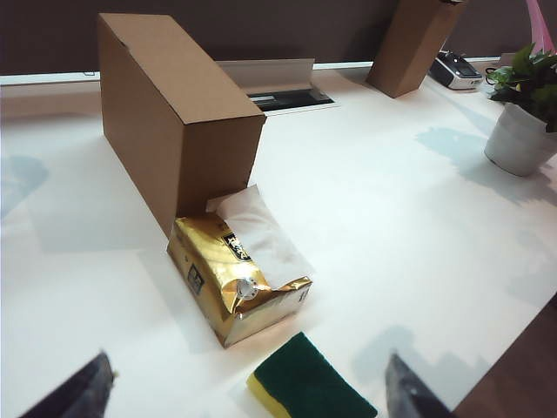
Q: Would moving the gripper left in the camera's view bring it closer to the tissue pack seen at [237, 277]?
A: yes
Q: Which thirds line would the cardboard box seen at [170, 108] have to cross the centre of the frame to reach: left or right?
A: right
